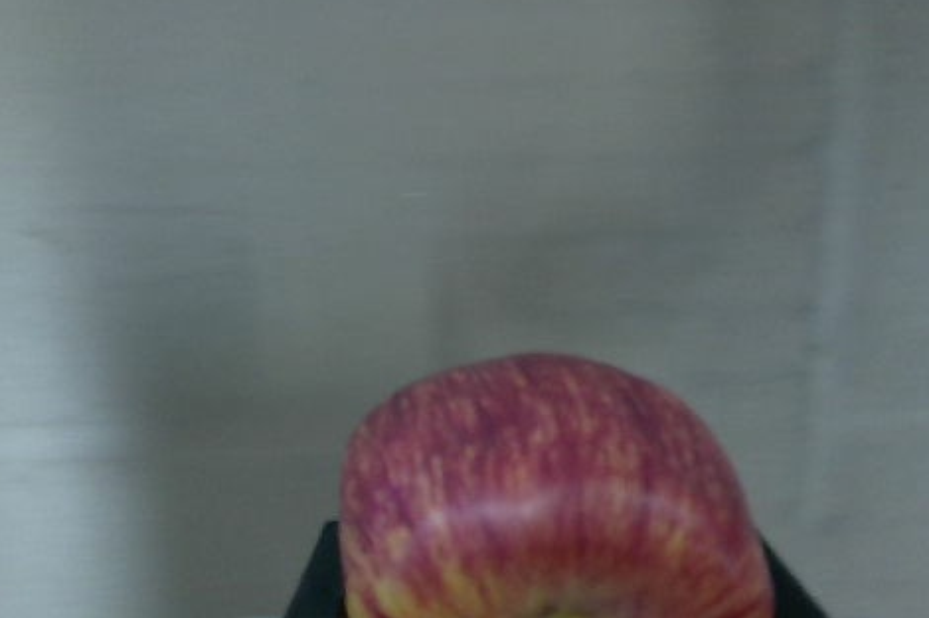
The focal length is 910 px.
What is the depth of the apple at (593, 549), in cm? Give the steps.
Physical size: about 5.5 cm
Opposite edges: (340, 549), (761, 549)
Size in the image = 761 - 340 = 421 px
Distance from the camera = focal length * physical size / size in the image = 910 * 5.5 / 421 = 11.9 cm
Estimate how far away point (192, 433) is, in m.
0.23
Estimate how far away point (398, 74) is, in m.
0.21
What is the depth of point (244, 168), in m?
0.22
